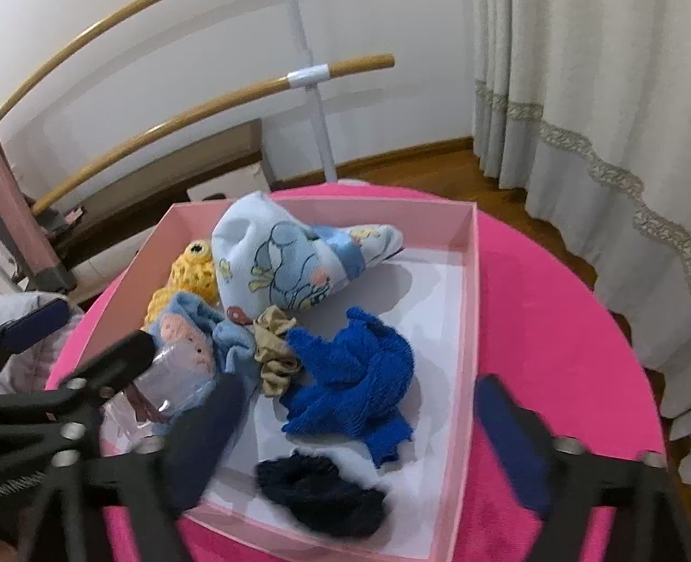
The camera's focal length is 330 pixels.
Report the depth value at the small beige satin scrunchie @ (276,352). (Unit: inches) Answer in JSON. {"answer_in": 7.2}
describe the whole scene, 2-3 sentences An open box with pink sides and a white bottom rests on a rounded bright pink surface, holding bunched fabrics, a yellow knitted item and some clear plastic. Black gripper parts show along the lower left and right. Behind it are wooden rails against a white wall, a wood floor and a pale curtain with a patterned band.
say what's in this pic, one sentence A shallow pink-sided box holding assorted soft fabric items sits on a bright pink surface, with black gripper parts at the edges of the view.
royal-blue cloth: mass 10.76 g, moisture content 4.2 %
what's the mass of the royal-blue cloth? The royal-blue cloth has a mass of 10.76 g.
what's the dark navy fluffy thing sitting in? the shallow pink-sided box
